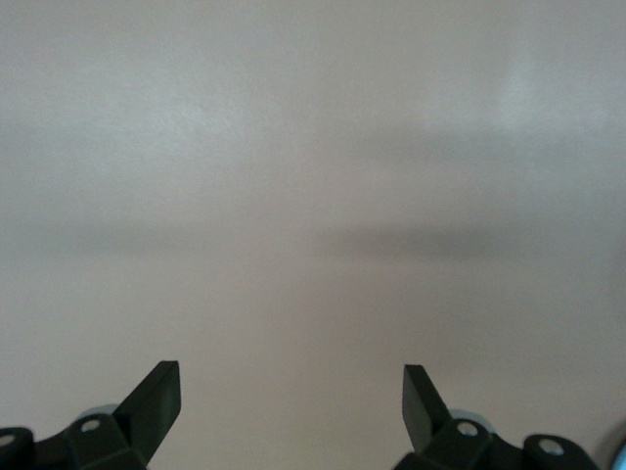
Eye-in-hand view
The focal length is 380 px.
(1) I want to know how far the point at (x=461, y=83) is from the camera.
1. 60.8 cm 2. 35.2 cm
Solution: 2
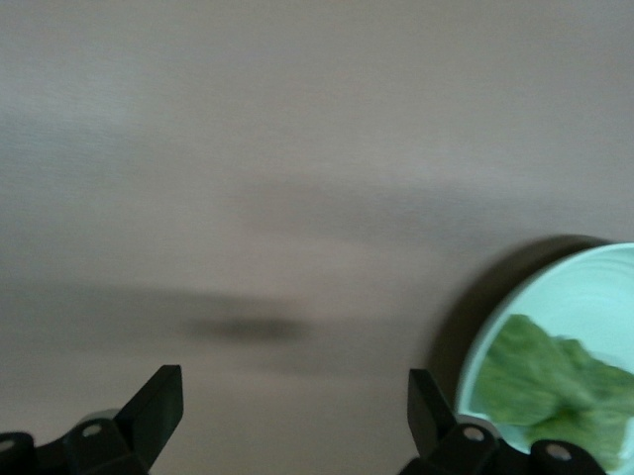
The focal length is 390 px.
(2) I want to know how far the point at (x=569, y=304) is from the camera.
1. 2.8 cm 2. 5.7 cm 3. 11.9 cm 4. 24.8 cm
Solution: 4
